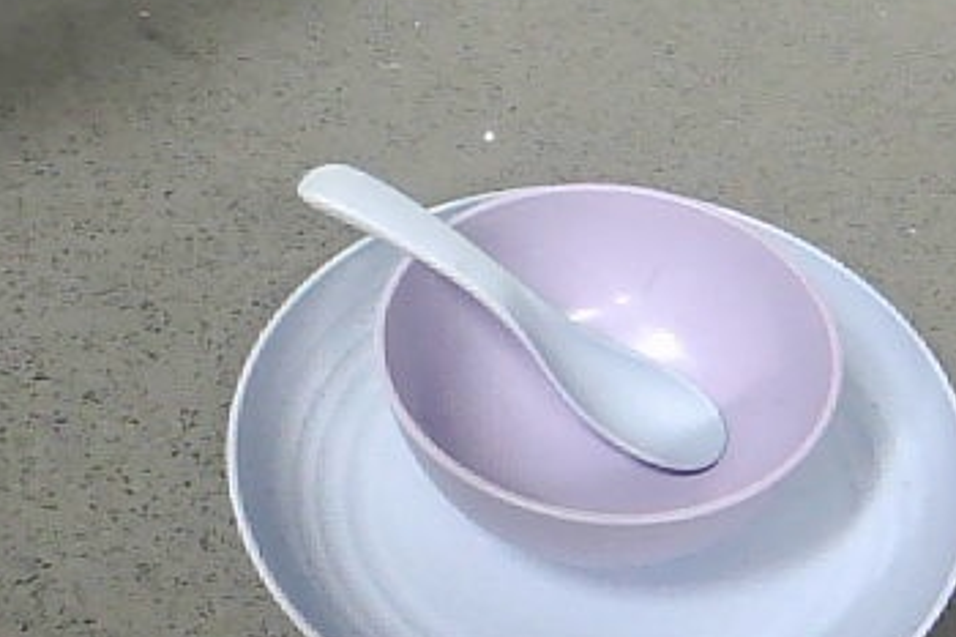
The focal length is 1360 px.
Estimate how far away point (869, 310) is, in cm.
46.6
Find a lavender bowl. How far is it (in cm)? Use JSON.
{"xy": [659, 272], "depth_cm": 44.4}
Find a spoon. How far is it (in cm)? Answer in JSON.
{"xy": [648, 408], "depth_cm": 43.2}
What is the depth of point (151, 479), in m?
0.42
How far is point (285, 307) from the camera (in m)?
0.43
